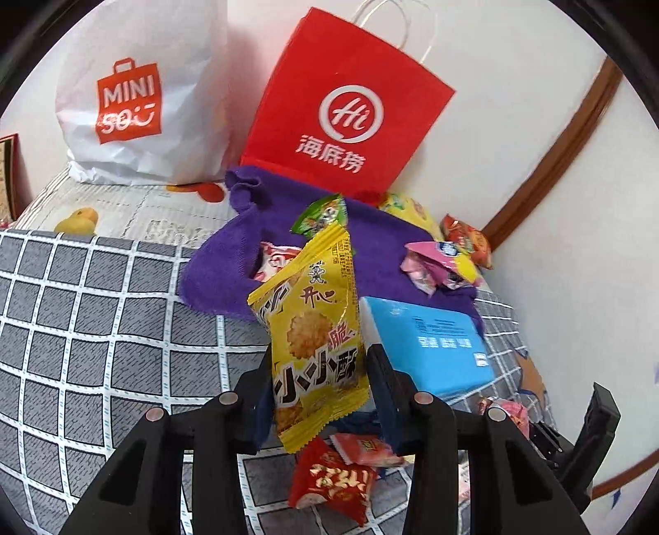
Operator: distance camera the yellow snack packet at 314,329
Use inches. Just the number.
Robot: 3.7
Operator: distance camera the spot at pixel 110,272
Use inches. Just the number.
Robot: 6.0
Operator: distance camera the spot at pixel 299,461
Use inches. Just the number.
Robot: 5.2
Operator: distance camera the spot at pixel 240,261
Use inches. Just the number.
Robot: 7.4
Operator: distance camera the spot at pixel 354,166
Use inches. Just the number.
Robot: 13.1
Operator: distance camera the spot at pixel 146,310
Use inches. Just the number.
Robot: 6.1
